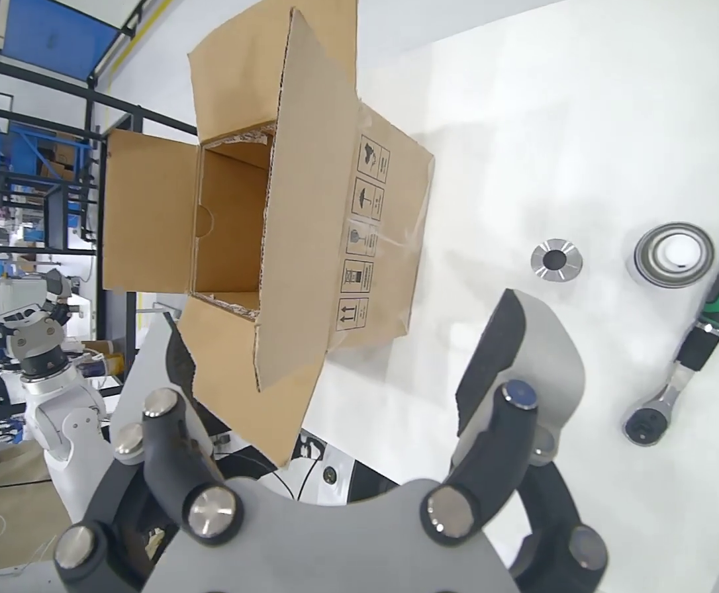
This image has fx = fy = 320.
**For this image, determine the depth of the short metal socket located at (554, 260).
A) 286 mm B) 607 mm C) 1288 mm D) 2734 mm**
A

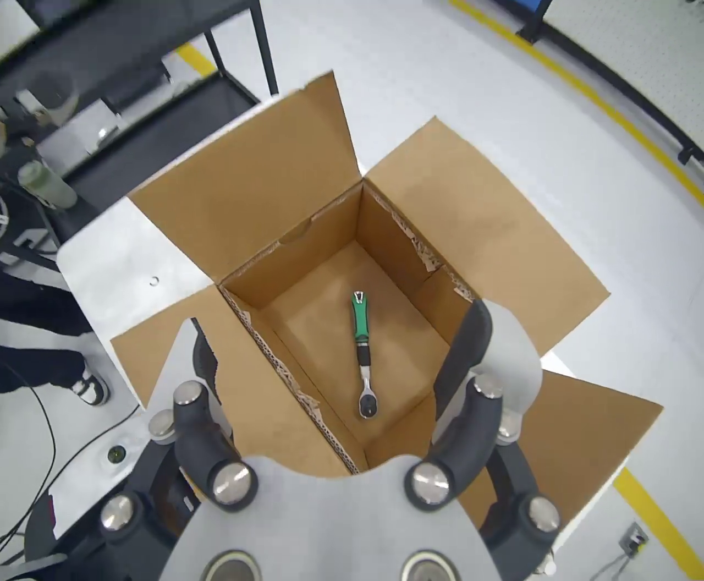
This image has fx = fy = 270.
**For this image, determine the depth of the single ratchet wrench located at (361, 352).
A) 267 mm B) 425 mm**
B

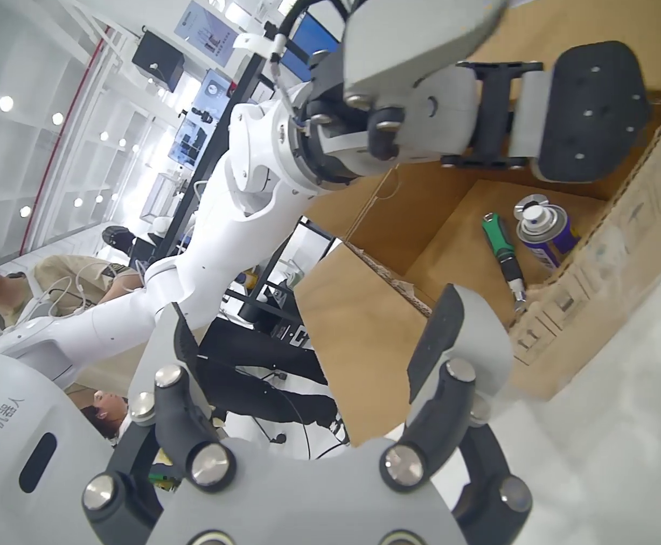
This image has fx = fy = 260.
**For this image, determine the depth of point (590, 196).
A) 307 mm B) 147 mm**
A

